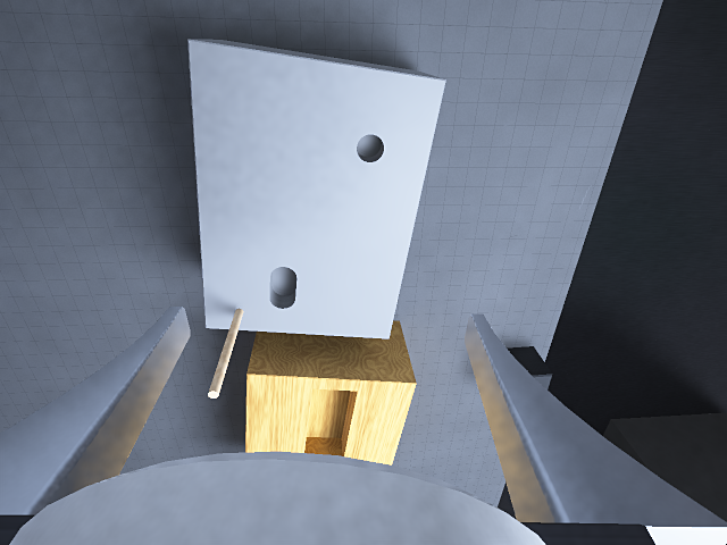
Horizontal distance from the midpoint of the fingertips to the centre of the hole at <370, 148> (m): 0.04
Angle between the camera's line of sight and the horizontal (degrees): 60
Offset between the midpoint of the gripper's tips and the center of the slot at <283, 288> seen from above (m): 0.04
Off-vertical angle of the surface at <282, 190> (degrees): 90
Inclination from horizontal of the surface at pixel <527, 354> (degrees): 90
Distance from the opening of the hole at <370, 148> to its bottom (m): 0.01
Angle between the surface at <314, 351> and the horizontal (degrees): 90
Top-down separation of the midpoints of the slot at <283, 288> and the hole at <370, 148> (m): 0.08
